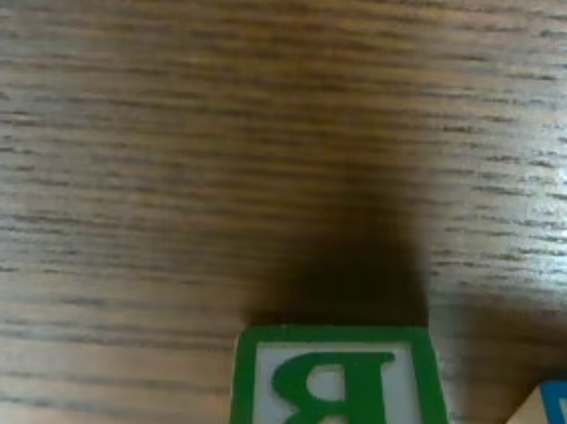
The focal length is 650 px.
Q1. The surface at x=363, y=37 vs the surface at x=175, y=371, which is nearer the lens?
A1. The surface at x=363, y=37

Q2. What's the z-distance of the surface at x=395, y=63 from the camera?
A2. Approx. 7.3 centimetres

Q3. Given the surface at x=473, y=267 and the surface at x=165, y=423, return the one closer to the camera.
A3. The surface at x=473, y=267

Q4. The surface at x=395, y=63 to the surface at x=473, y=267, how far?
A4. Approx. 3.3 centimetres

Q5. camera to the surface at x=189, y=357 distance pls
A5. Approx. 10.4 centimetres

Q6. Check whether the distance from the camera to the surface at x=539, y=267 is below 5 centimetres. Yes or no?
A6. No

